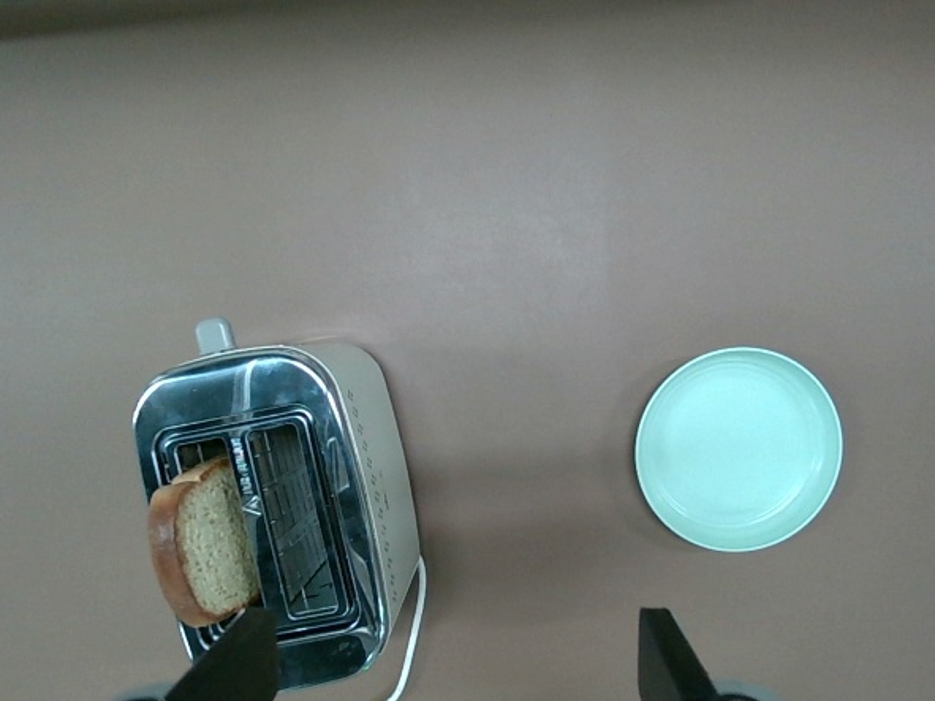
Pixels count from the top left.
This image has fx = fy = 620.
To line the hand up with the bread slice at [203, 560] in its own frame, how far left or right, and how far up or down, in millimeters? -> left: 188 millimeters, then down: 75 millimeters
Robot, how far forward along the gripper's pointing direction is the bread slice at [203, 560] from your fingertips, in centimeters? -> ~23.7 centimeters
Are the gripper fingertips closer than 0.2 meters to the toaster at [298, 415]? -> no
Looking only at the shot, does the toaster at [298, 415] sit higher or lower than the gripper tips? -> higher
